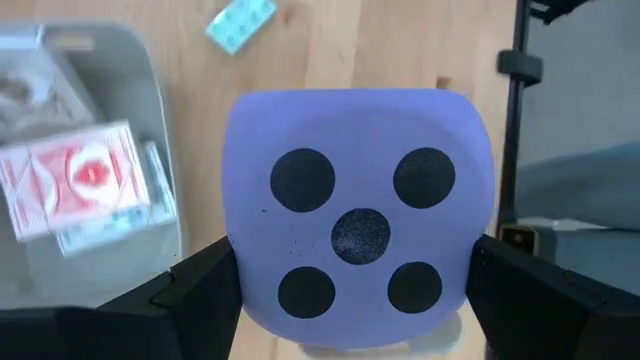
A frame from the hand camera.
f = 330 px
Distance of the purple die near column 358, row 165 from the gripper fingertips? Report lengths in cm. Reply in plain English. Around 3.3 centimetres, I'd say.
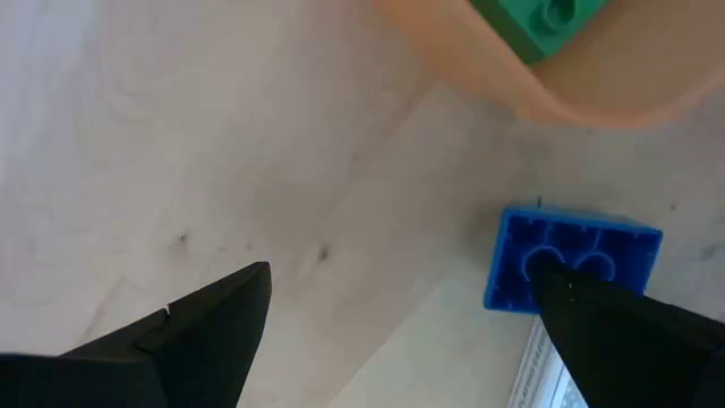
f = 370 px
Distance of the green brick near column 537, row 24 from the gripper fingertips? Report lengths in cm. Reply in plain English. Around 7.7 centimetres, I'd say.
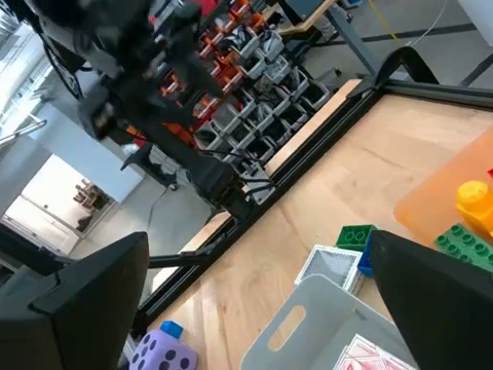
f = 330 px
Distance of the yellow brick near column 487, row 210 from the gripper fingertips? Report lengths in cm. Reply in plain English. Around 29.7 centimetres, I'd say.
